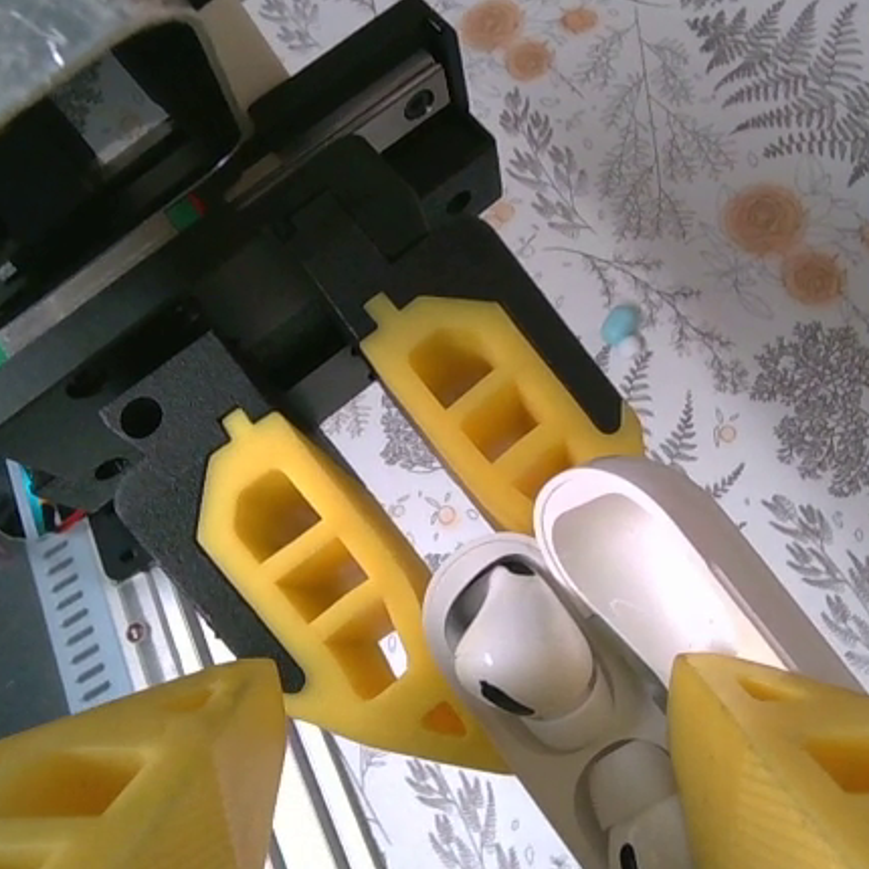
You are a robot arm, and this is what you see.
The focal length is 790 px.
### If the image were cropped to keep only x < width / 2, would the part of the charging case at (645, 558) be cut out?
Yes

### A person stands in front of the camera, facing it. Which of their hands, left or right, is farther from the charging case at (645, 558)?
Right

